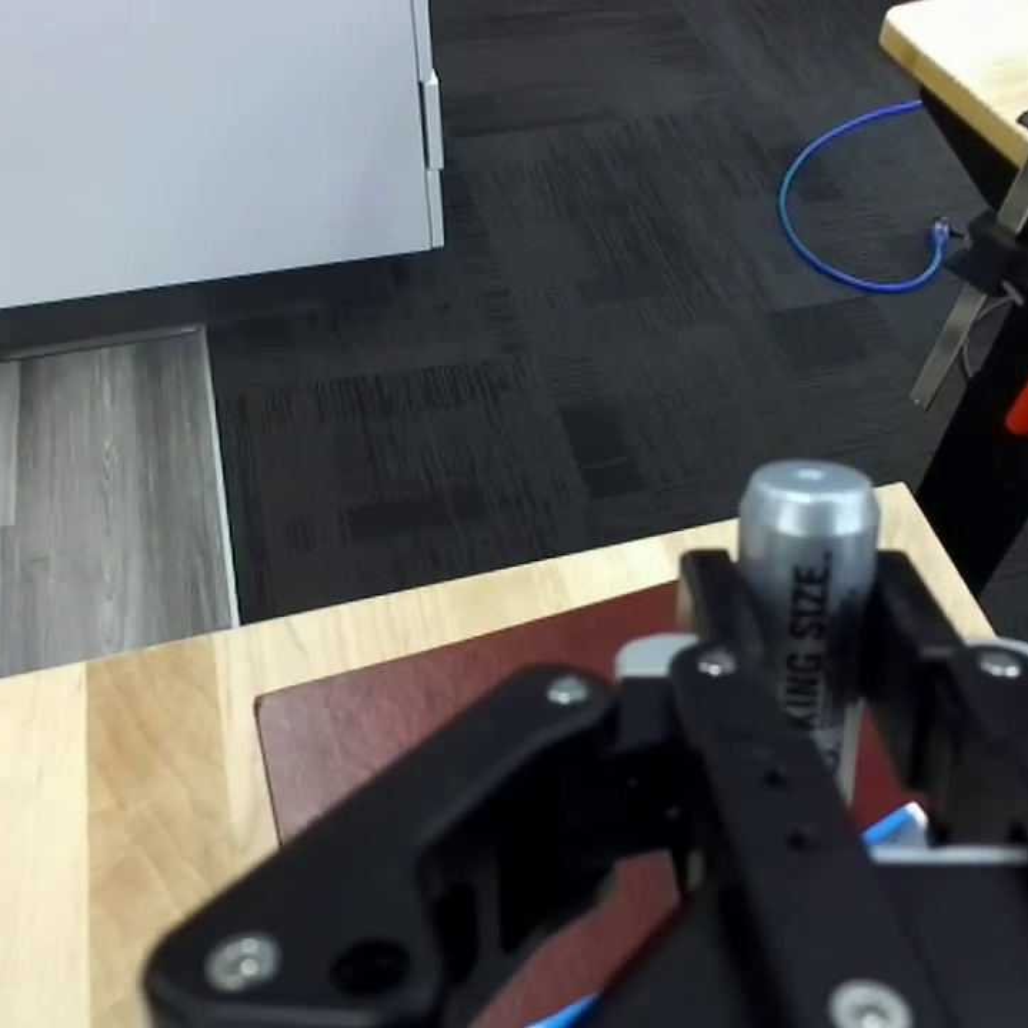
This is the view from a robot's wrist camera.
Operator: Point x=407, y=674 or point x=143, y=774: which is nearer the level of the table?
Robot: Point x=143, y=774 is lower.
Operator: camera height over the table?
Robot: The camera is at 32.8 centimetres.
